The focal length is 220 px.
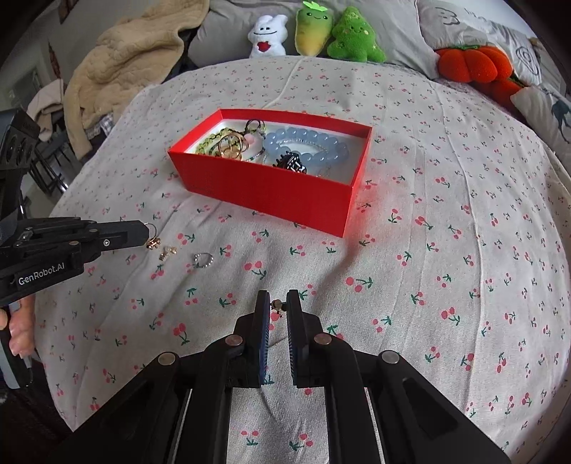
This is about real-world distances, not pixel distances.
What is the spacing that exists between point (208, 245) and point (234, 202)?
0.049 metres

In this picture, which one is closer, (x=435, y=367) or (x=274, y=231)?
(x=435, y=367)

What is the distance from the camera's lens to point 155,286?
6.52 inches

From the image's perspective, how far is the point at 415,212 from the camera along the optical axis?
17.3cm

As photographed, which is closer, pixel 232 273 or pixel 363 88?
pixel 232 273

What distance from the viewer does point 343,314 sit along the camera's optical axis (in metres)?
0.136

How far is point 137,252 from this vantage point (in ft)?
0.615

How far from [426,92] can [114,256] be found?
0.554m

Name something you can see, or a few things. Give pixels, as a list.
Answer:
- beige blanket [121,60]

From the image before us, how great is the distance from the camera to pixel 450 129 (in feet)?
0.798

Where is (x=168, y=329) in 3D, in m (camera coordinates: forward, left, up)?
(0.141, 0.084, -0.066)

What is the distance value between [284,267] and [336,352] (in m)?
0.100

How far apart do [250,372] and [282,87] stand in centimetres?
43.5

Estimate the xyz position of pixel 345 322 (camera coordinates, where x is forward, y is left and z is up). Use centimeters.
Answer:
(13.4, -4.3, -5.4)

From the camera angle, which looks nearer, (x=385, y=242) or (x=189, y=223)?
(x=385, y=242)

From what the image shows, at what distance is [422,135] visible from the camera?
0.242m

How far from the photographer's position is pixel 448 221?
0.161 m

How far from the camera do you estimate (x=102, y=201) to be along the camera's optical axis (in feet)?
0.809
